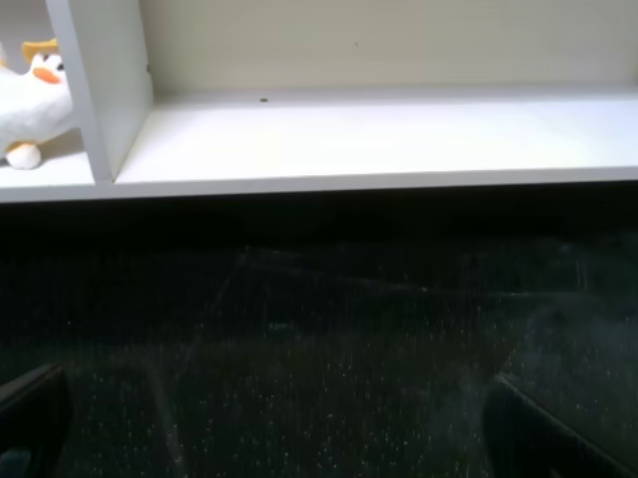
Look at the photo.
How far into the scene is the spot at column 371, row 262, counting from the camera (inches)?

14.8 in

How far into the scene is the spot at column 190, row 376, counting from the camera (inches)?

10.6 in

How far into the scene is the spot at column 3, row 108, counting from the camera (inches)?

10.6 in

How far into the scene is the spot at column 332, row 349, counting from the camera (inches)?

11.7 in

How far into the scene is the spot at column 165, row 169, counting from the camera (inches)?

11.9 in

